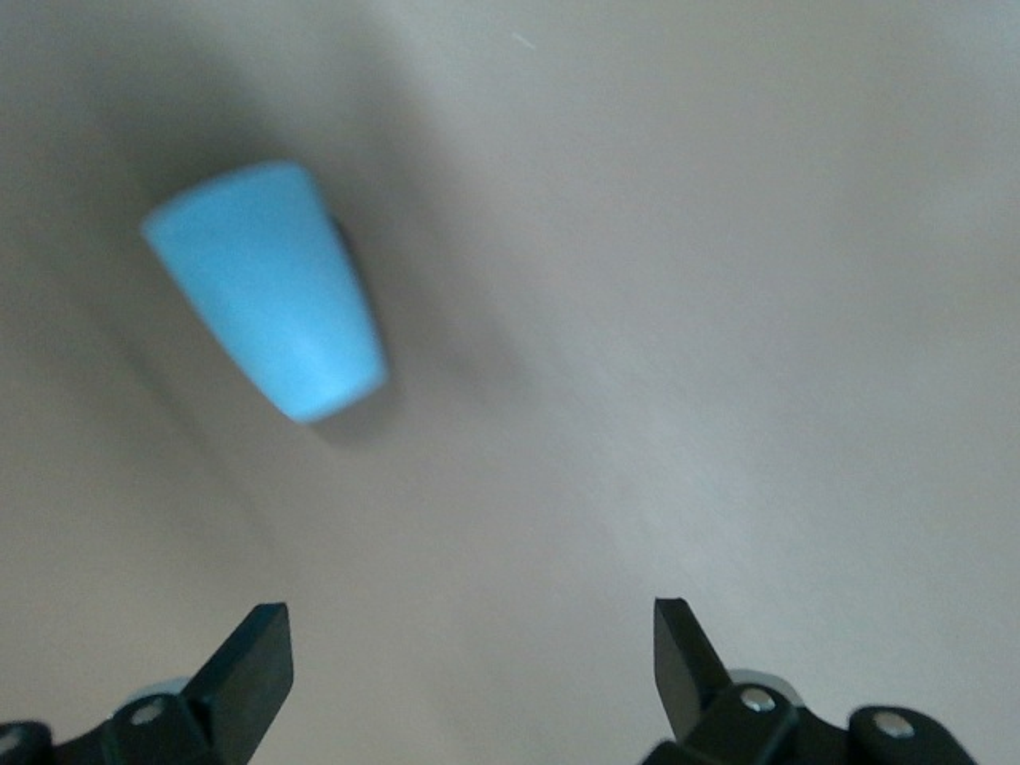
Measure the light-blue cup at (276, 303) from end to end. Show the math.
Real size ~ 11.3 cm
Edge pixels: (214, 179), (331, 413)
Size in pixels = sqrt((331 - 214)**2 + (413 - 179)**2) = 262 px
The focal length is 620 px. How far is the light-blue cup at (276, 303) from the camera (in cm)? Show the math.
Depth = focal length * real size / size in pixels = 620 * 11.3 / 262 = 26.7 cm
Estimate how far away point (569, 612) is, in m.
0.354
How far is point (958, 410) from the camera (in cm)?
34.2
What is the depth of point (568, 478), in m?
0.344
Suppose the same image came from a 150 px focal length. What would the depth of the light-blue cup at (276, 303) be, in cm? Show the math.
Depth = focal length * real size / size in pixels = 150 * 11.3 / 262 = 6.5 cm
